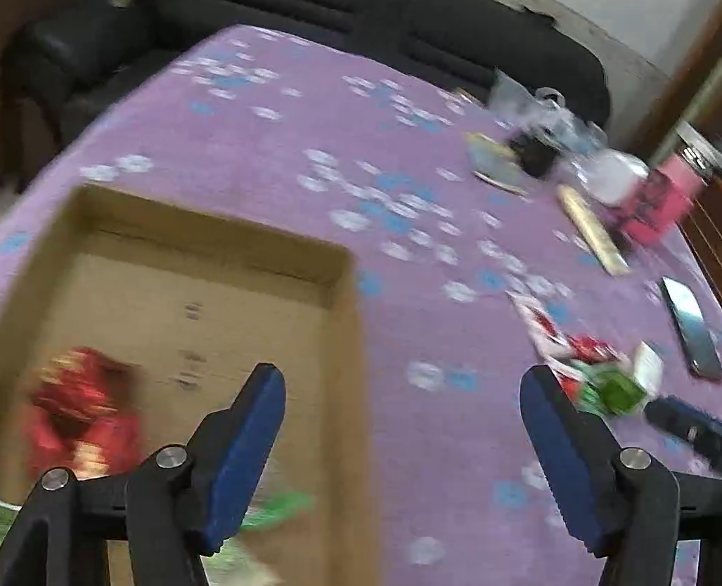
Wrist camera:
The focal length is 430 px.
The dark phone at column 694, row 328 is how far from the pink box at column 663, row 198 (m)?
about 0.187 m
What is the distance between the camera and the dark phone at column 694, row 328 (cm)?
about 44.7 cm
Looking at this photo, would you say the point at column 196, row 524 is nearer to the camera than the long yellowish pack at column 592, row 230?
yes
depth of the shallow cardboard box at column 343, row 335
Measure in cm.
about 26.4 cm
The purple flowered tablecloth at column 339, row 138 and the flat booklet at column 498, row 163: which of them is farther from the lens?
the flat booklet
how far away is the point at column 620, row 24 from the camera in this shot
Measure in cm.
about 129.2 cm
